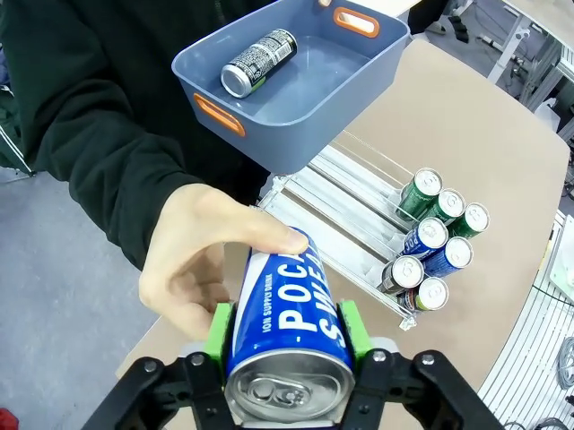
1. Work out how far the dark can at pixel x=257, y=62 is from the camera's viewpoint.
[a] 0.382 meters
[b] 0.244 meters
a
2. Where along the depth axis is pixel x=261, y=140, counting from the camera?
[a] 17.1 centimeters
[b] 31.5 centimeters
b
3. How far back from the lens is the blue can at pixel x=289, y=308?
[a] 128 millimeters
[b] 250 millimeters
a
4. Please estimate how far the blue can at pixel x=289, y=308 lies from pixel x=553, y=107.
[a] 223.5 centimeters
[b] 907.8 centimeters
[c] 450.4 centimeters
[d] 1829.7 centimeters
a
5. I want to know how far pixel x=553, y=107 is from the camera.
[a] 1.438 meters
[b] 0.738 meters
a
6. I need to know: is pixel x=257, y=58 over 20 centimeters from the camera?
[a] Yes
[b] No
a
